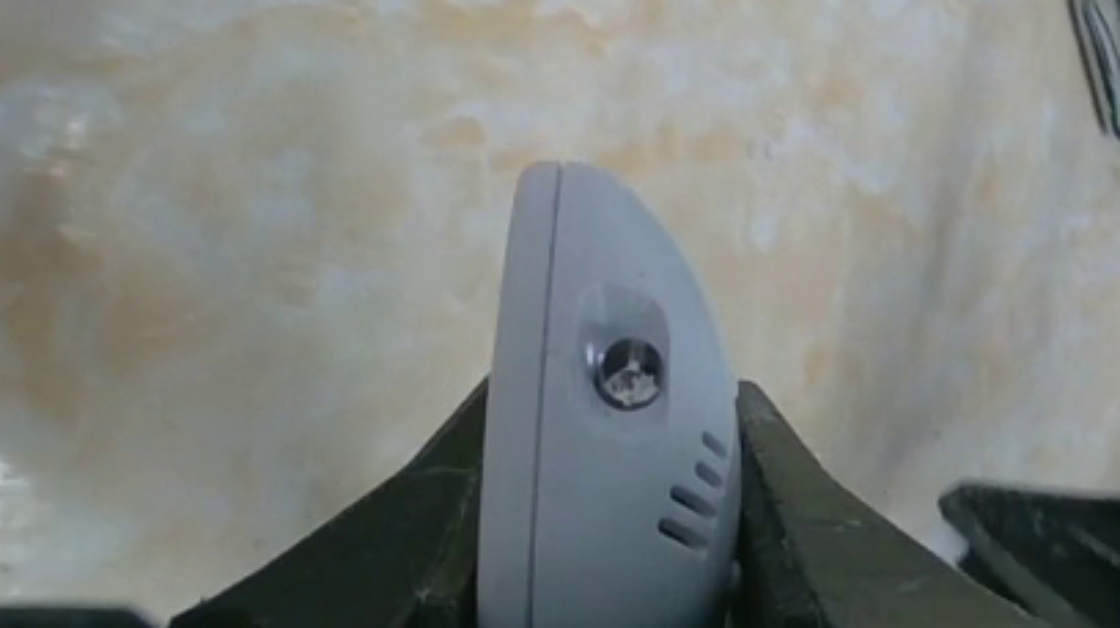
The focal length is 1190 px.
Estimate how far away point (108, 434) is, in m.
0.188
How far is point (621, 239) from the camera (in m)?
0.103
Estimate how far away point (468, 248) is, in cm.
24.0
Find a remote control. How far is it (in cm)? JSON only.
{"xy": [605, 503], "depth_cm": 9.5}
